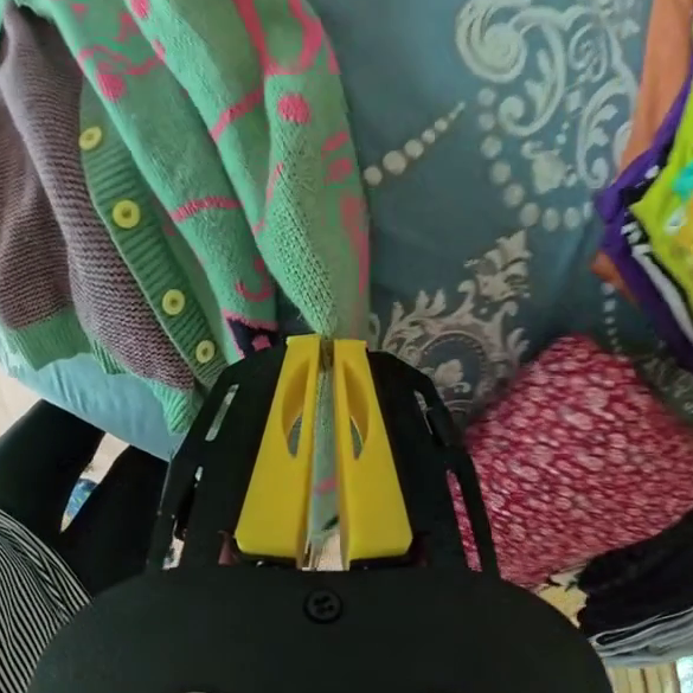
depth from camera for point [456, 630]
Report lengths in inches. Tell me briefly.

Maybe 1.6 in.

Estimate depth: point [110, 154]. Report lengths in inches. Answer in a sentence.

Its depth is about 8.1 in.

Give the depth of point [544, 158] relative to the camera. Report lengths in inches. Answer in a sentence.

It's about 9.2 in away.

